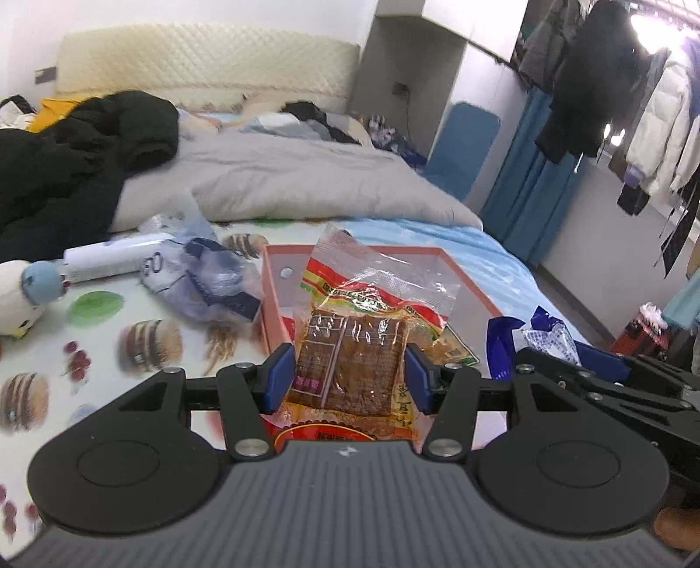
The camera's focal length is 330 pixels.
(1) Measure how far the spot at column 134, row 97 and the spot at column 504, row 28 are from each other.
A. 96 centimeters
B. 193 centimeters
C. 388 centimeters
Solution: B
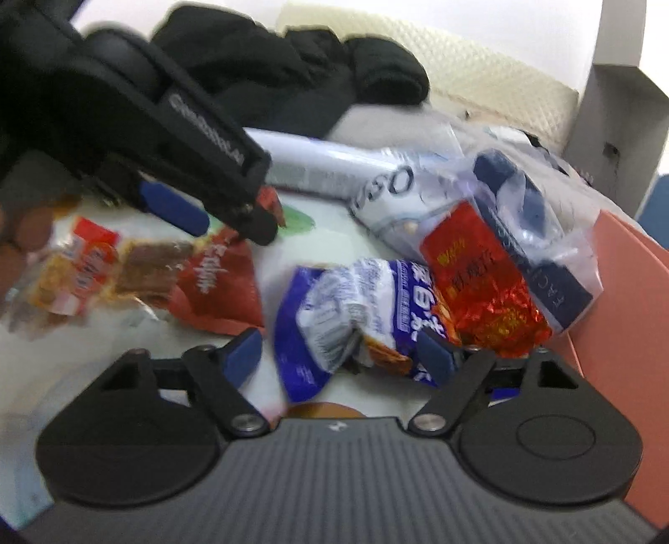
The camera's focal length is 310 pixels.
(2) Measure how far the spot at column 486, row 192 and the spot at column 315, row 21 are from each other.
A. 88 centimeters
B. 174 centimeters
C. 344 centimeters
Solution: B
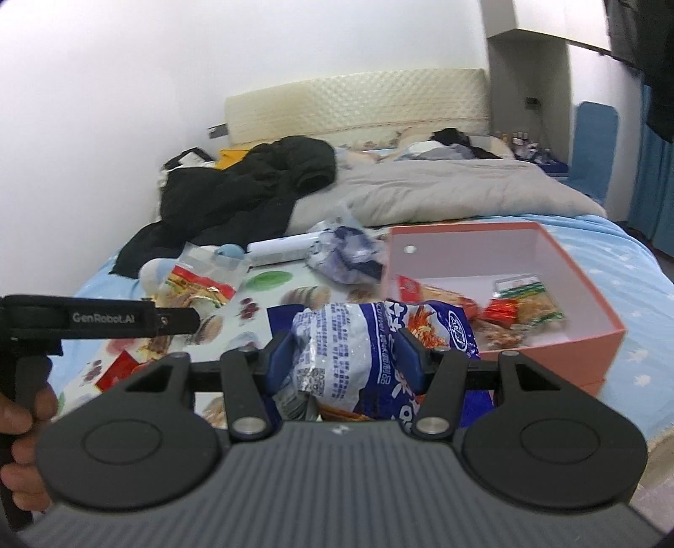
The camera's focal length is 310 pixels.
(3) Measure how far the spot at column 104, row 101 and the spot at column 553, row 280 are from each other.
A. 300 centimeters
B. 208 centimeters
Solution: B
